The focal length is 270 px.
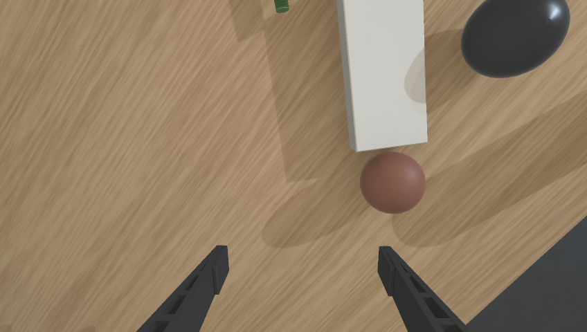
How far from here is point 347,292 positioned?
304 millimetres

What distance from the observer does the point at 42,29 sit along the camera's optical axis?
0.248m

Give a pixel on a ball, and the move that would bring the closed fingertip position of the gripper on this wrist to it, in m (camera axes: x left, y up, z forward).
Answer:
(392, 182), offset (-0.076, 0.039, 0.065)

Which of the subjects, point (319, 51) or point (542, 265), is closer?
point (319, 51)

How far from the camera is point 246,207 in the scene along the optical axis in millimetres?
284

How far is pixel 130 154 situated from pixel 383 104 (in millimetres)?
250

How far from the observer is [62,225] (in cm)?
29.0

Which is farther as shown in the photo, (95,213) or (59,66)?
(95,213)

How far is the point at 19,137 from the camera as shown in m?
0.270

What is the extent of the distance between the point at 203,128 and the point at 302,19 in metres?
0.138

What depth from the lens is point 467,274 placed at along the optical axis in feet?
0.977

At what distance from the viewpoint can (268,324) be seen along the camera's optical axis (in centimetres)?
31.5

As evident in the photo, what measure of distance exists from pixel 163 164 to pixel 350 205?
7.81 inches

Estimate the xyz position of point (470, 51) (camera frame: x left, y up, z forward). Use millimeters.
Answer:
(-142, 92, 215)

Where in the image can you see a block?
[383, 72]

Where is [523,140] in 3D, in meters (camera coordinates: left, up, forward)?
(-0.227, 0.026, 0.265)

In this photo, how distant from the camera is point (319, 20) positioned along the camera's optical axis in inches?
9.58

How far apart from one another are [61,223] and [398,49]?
37.8 cm
